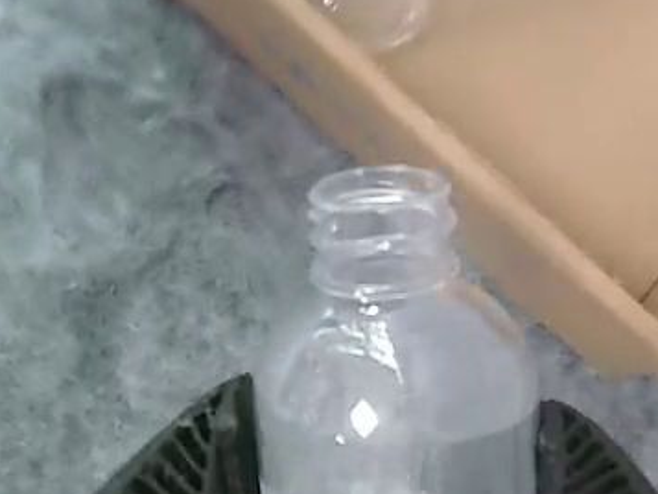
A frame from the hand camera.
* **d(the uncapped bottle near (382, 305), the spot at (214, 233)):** 9.8 cm
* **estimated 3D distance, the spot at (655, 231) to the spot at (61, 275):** 15.9 cm
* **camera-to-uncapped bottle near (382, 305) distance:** 13.3 cm
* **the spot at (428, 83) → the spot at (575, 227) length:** 5.7 cm
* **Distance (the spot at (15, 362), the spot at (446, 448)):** 13.2 cm
